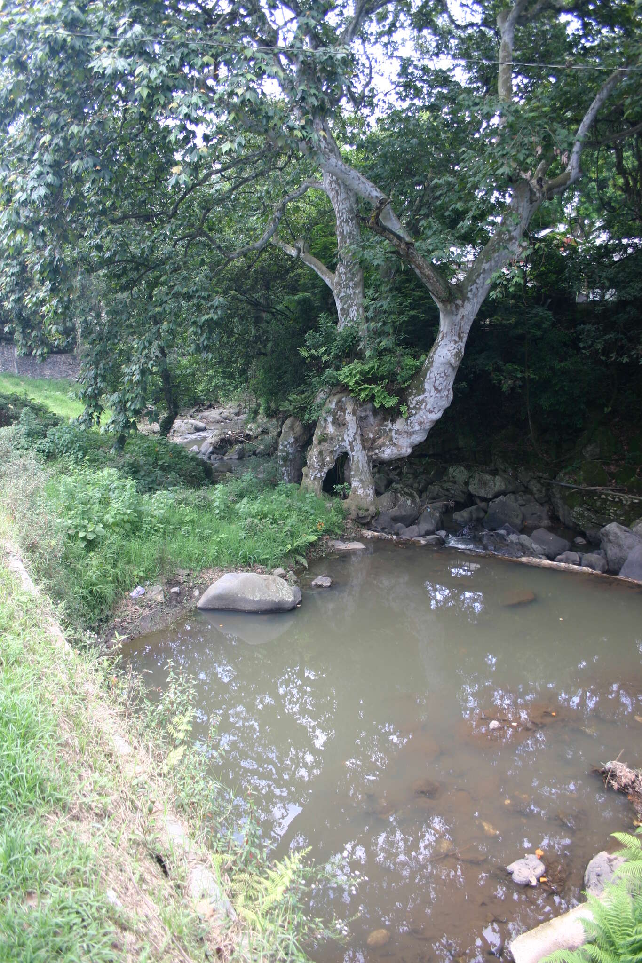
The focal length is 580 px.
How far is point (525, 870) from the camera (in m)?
3.420
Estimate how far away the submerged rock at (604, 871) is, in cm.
328.3
